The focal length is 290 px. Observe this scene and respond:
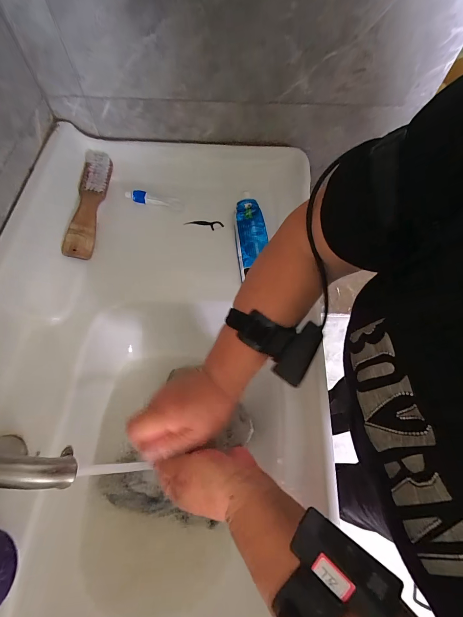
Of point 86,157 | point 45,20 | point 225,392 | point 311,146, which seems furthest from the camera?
point 311,146

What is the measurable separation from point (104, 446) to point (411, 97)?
751mm

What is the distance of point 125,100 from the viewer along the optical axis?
0.473 m

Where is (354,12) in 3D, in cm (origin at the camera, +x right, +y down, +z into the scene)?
(16.7, -40.5, 39.9)

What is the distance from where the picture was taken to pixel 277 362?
32.5cm

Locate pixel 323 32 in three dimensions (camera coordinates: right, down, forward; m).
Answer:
(0.131, -0.394, 0.417)

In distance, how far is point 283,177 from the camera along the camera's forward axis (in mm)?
534

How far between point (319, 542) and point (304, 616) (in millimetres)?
51

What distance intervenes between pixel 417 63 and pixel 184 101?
1.197ft

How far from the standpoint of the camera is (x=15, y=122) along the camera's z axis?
41.5 cm

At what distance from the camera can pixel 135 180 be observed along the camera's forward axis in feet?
1.793

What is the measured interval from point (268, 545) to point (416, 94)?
0.660m

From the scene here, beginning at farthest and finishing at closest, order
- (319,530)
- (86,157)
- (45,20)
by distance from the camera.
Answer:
1. (86,157)
2. (45,20)
3. (319,530)

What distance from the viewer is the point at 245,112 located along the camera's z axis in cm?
50.7

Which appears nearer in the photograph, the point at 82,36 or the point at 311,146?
the point at 82,36

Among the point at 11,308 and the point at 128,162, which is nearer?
the point at 11,308

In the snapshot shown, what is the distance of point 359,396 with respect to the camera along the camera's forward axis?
25.3 cm

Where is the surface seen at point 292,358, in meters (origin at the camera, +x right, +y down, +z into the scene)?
(0.069, 0.055, 0.326)

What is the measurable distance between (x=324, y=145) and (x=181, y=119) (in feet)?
0.892

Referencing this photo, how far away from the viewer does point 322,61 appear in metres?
0.444

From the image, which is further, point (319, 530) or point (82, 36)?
point (82, 36)

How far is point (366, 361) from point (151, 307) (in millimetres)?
344

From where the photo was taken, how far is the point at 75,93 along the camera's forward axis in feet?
1.519
